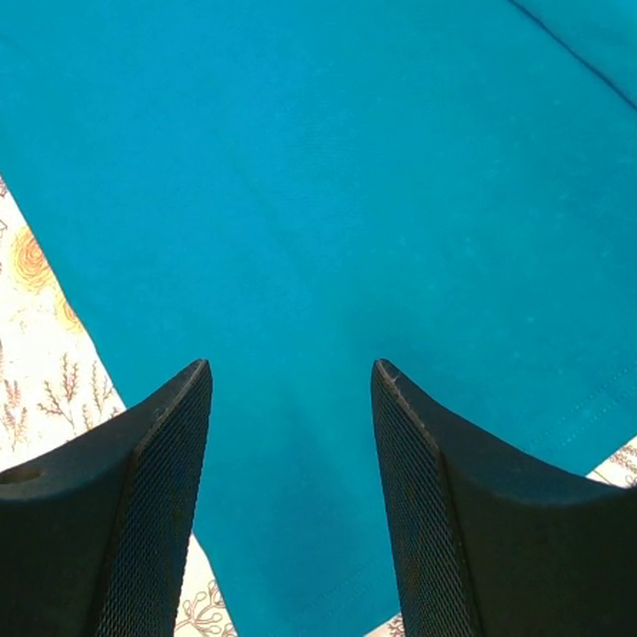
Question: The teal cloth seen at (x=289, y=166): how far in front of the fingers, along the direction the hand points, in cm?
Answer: 13.8 cm in the pointing direction.

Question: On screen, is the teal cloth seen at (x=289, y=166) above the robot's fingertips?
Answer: Yes.

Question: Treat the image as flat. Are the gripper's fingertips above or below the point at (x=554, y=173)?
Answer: The gripper's fingertips appear below the point at (x=554, y=173) in the image.

